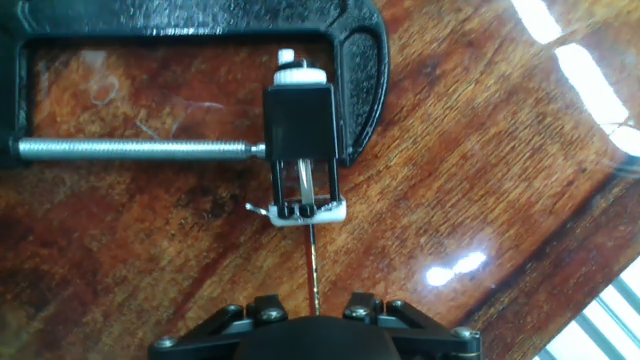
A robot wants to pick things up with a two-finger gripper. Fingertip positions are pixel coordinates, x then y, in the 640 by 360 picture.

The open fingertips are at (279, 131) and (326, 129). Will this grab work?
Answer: No

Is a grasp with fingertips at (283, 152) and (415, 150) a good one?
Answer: No

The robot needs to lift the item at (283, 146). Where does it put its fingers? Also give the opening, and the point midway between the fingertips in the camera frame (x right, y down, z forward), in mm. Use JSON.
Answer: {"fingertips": [[251, 141], [354, 138]], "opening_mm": 65, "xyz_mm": [-13, -23, 288]}

